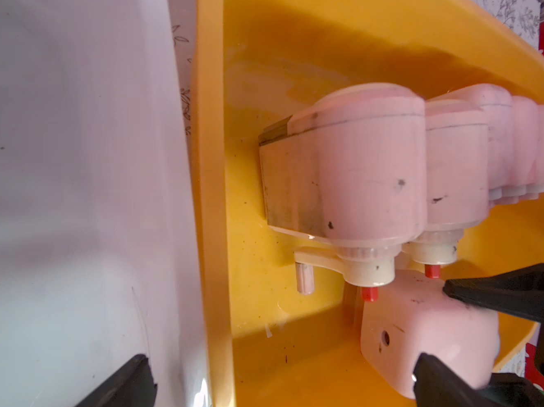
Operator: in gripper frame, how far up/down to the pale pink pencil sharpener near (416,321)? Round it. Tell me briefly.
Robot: It's 4 cm down.
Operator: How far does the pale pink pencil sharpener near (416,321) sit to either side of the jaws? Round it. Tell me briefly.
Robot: Around 8 cm right.
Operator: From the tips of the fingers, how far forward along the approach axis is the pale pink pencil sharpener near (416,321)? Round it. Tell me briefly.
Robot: That'd be 6 cm.
